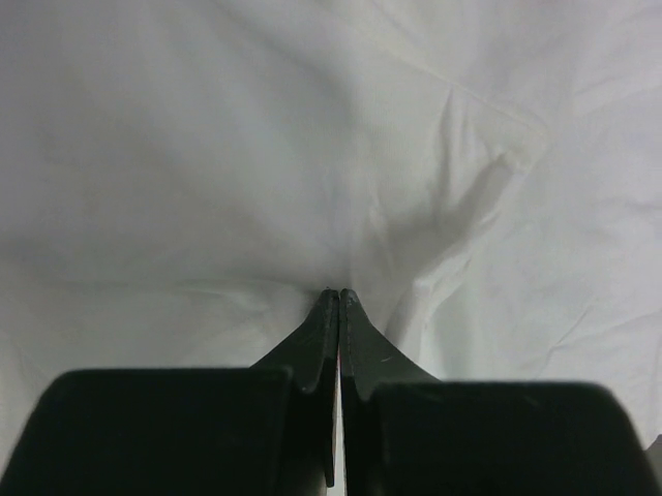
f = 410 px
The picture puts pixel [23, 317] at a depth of 12.9 cm.
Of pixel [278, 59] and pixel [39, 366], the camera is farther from pixel [39, 366].
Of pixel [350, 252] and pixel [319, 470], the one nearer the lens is pixel [319, 470].
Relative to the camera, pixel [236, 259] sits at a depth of 13.6 cm.
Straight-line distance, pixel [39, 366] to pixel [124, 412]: 13.8 cm.
